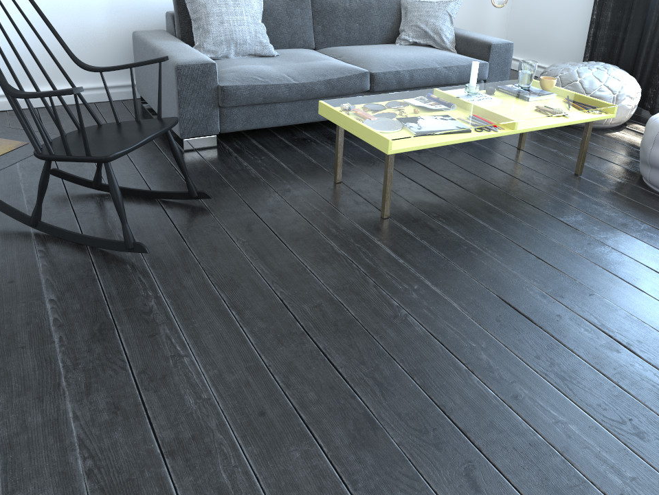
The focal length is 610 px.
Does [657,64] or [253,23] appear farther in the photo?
[657,64]

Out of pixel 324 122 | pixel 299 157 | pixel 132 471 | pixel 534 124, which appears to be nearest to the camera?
pixel 132 471

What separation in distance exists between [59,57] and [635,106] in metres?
3.79

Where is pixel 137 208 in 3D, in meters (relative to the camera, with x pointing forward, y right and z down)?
(2.64, -0.83, -0.17)

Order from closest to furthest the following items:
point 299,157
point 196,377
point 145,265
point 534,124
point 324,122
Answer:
point 196,377 < point 145,265 < point 534,124 < point 299,157 < point 324,122

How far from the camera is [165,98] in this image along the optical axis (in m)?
3.32

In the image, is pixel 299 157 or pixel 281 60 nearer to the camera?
pixel 299 157

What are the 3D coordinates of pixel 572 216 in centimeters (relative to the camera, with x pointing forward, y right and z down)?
(276, 111, -14)

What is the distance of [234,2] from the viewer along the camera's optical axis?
11.6 feet

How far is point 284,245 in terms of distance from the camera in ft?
7.93

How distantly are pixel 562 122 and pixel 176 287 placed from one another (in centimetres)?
193

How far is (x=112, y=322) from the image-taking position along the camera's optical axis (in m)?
1.95

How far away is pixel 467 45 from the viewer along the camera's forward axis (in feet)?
13.6

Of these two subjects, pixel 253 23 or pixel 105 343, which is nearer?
pixel 105 343

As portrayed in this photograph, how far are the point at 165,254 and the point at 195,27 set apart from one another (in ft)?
5.88

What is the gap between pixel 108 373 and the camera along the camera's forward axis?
175 centimetres

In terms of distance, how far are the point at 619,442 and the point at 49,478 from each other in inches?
54.4

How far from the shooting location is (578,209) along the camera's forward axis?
2.83m

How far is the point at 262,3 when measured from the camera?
3.72 metres

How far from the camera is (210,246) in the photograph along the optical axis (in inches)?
93.9

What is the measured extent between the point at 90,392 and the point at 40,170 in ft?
5.50

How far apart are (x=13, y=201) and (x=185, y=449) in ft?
5.50

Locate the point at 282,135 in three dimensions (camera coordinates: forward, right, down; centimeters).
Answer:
(358, -28, -67)
